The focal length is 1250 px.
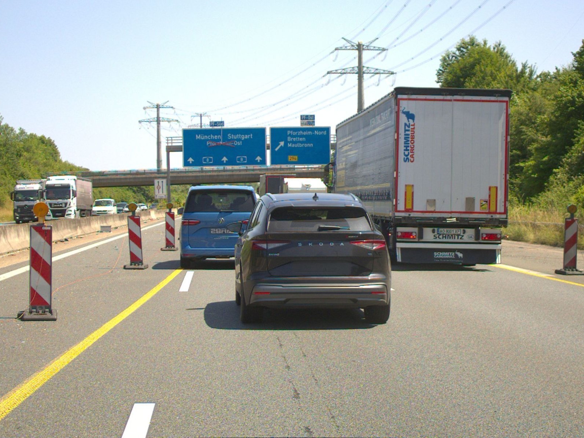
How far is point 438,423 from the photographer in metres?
8.65

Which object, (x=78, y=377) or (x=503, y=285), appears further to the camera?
(x=503, y=285)

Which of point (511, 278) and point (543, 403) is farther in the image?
point (511, 278)

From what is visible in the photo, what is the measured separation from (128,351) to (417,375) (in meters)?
3.22

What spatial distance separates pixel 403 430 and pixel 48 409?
2649 millimetres

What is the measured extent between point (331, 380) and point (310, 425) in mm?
2165

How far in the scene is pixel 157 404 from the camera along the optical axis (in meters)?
9.38

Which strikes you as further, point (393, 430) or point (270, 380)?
point (270, 380)

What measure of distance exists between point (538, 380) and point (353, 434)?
3.07m

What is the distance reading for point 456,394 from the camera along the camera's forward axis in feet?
32.7

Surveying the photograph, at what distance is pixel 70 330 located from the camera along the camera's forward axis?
15466mm

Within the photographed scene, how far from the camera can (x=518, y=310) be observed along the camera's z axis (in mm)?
17855

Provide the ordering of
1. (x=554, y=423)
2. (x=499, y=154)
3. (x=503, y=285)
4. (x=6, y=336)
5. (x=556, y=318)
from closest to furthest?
(x=554, y=423), (x=6, y=336), (x=556, y=318), (x=503, y=285), (x=499, y=154)

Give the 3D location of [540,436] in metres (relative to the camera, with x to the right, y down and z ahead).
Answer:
(1.64, 1.43, 8.26)

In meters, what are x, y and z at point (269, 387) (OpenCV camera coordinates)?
(-0.18, 1.37, 10.28)

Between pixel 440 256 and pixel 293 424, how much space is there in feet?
62.4

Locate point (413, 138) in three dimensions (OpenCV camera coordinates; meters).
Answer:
(2.63, -1.73, 27.07)

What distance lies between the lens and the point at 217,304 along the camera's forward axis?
1834cm

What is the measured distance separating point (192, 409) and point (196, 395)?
0.77m

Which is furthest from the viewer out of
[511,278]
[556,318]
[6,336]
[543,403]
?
[511,278]

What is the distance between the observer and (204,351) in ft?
41.6

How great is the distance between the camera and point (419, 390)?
10.1 m

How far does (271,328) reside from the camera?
14831 millimetres
